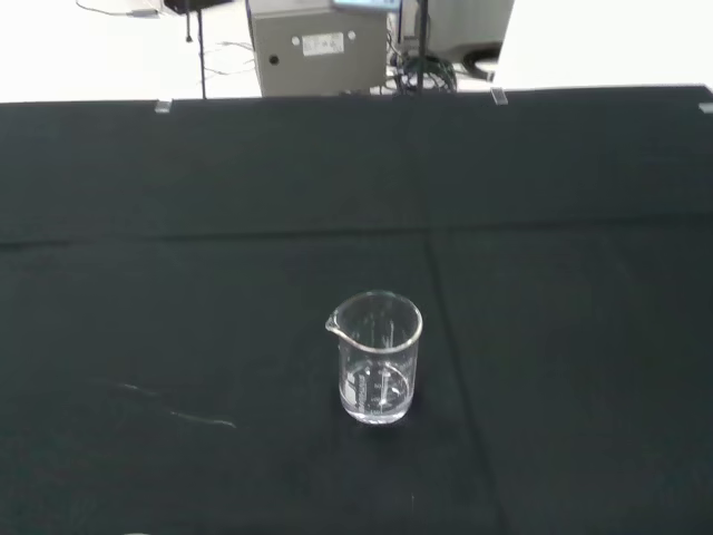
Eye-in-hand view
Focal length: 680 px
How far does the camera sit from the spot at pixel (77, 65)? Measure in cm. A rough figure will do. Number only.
276
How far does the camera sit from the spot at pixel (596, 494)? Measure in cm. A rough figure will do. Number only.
53
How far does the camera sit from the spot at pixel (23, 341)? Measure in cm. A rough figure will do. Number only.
65
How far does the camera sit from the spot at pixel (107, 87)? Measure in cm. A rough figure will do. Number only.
261
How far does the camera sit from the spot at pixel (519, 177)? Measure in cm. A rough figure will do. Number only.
87
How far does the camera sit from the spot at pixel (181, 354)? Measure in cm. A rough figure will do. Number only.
64
